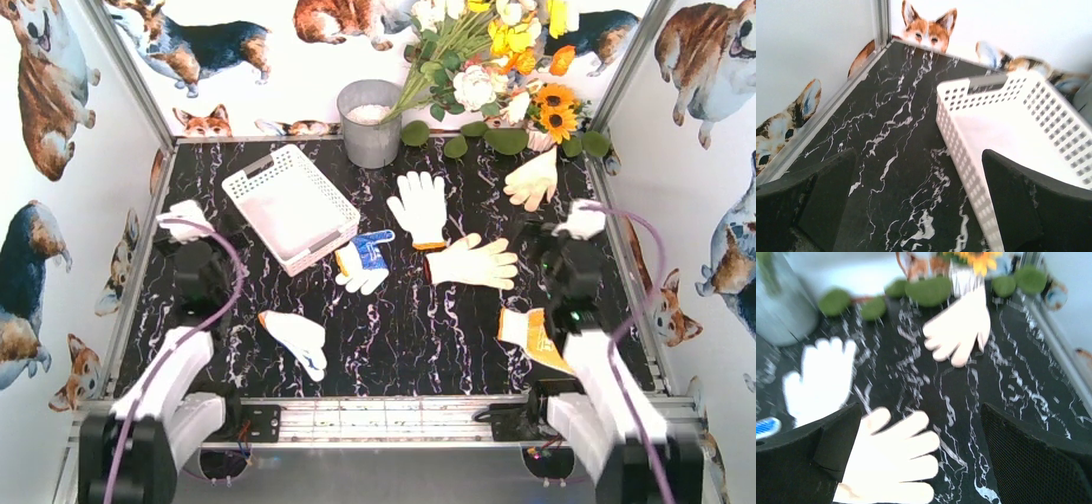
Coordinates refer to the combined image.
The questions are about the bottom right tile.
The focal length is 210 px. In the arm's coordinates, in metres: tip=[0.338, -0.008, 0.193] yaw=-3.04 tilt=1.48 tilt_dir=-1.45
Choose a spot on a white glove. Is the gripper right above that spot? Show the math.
White glove: at (822, 378)
Where the gripper would land: (940, 465)
Error right in the image: about -0.228 m
Error up in the image: about 0.168 m
Image right, in the arm's axes = (cos(yaw), sin(yaw)) = (cos(-3.04), sin(-3.04)) = (-0.995, -0.101)
Image up, in the arm's axes = (-sin(yaw), cos(yaw)) = (0.101, -0.995)
Move = error right * image right + error up * image up = -0.228 * (-0.995, -0.101) + 0.168 * (0.101, -0.995) = (0.244, -0.144) m
Target = tip + move = (0.338, -0.008) + (0.244, -0.144) = (0.582, -0.152) m
Length of the move = sqrt(0.244^2 + (-0.144)^2) = 0.283 m
Lined up (within 0.02 m)? 0.283 >= 0.02, so no
